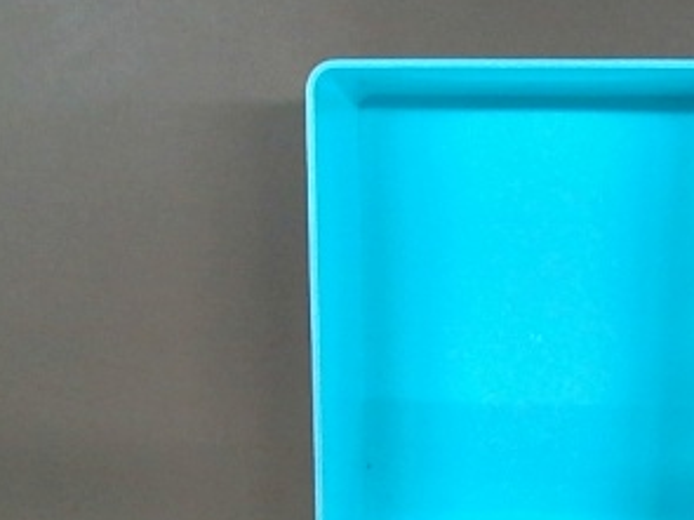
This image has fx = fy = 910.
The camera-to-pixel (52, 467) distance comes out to 0.621 m.
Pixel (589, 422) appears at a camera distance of 0.555 m.
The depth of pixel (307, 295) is 0.579 m.
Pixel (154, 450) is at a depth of 0.608 m.
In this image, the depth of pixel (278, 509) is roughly 0.599 m.
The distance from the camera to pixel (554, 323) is 0.552 m.
